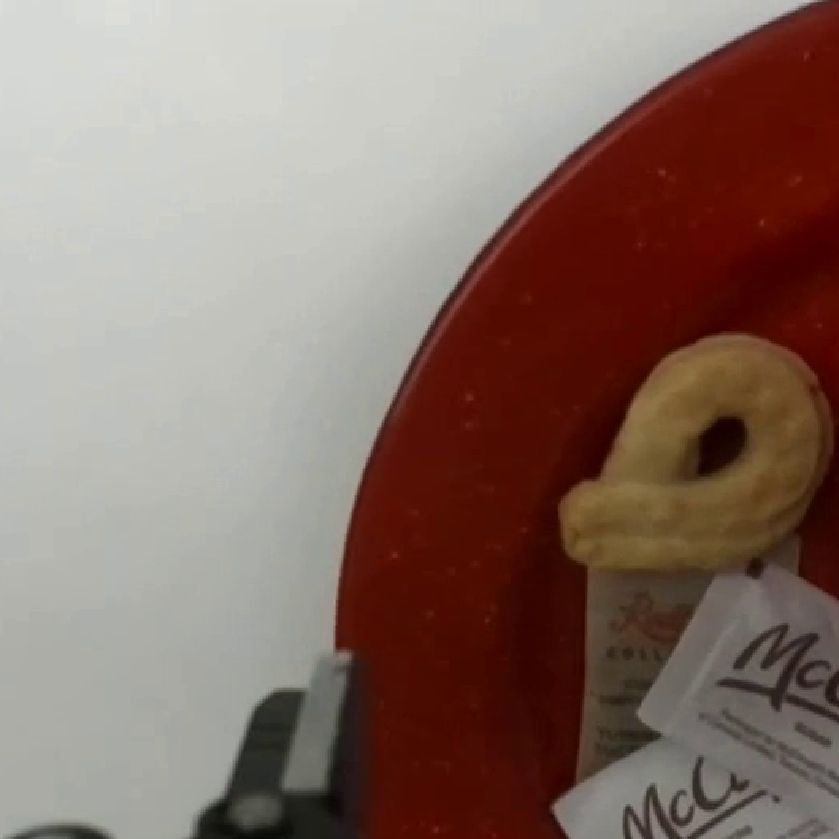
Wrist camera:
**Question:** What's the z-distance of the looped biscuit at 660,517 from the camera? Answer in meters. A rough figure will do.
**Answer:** 0.22m.

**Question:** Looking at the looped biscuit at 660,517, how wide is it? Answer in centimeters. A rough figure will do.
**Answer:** 4cm.

